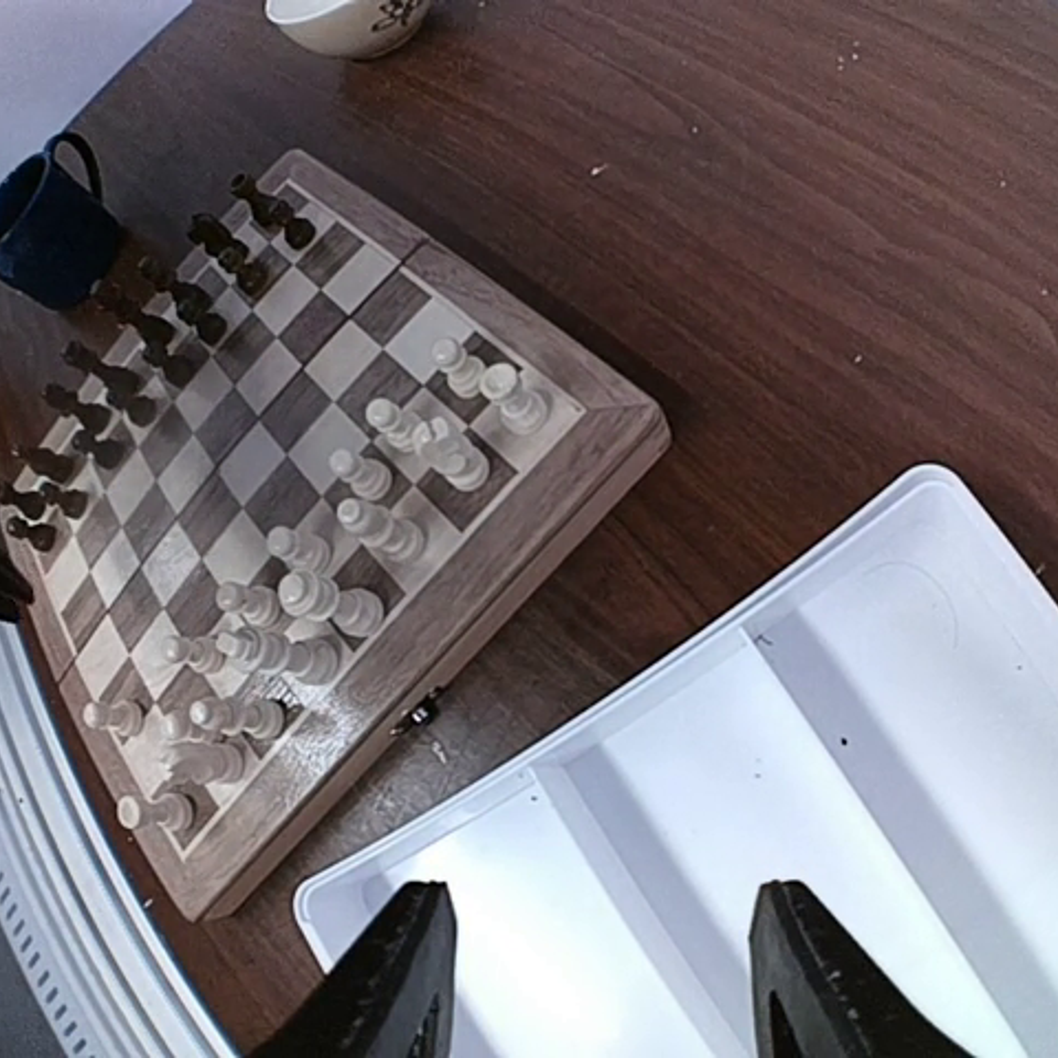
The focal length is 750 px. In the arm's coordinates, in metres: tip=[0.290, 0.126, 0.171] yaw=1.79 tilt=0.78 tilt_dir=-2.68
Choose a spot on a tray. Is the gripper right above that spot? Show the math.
Tray: pixel (933, 730)
Where the gripper would land: (713, 832)
Gap right in the picture ≈ 0.078 m
Gap up in the picture ≈ 0.029 m
Picture right, in the arm's axes = (cos(yaw), sin(yaw)) = (cos(1.79), sin(1.79)) = (-0.217, 0.976)
Picture up, in the arm's axes = (-sin(yaw), cos(yaw)) = (-0.976, -0.217)
Move = gap right · picture right + gap up · picture up = 0.078 · (-0.217, 0.976) + 0.029 · (-0.976, -0.217) = (-0.045, 0.070) m
Goal = tip + move = (0.290, 0.126) + (-0.045, 0.070) = (0.245, 0.196) m
Distance to move = √((-0.045)² + 0.070²) = 0.083 m
Lined up (within 0.02 m)? 0.083 ≥ 0.02, so no
